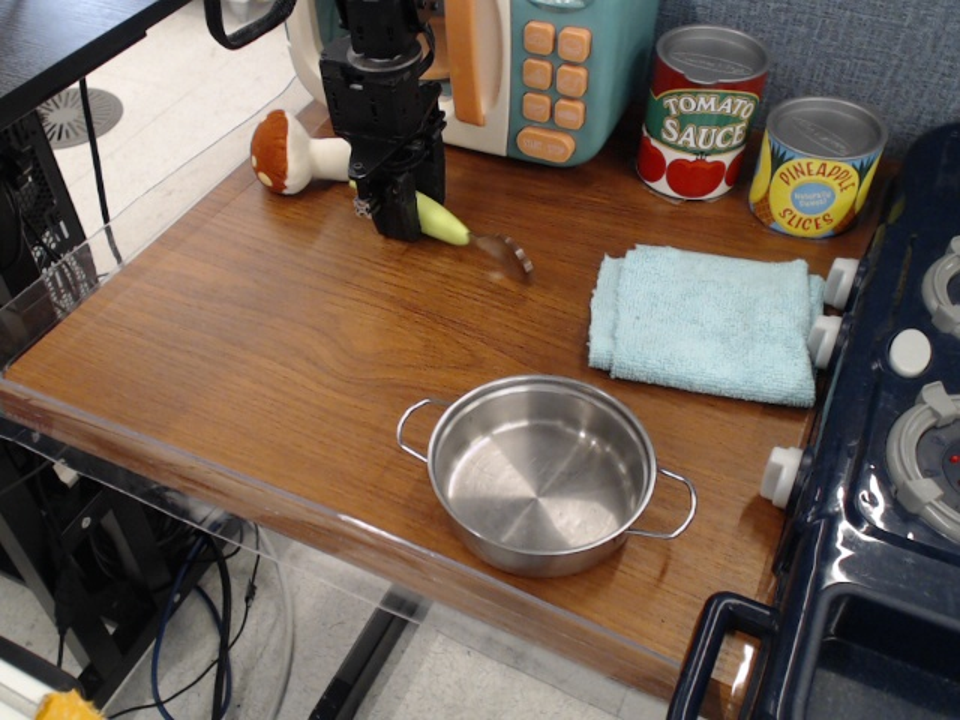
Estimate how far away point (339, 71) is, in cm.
49.2
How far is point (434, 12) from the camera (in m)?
0.493
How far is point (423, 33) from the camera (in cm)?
47.8
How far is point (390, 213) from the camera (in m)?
0.540
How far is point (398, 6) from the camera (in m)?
0.458
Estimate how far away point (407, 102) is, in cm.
50.1
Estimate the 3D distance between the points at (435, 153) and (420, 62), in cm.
7.1
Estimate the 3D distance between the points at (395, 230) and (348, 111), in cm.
7.5
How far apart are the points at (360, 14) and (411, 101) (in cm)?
5.8
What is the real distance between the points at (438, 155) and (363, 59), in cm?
8.4
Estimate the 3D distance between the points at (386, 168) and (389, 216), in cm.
3.9
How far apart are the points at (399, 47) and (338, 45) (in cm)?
4.7
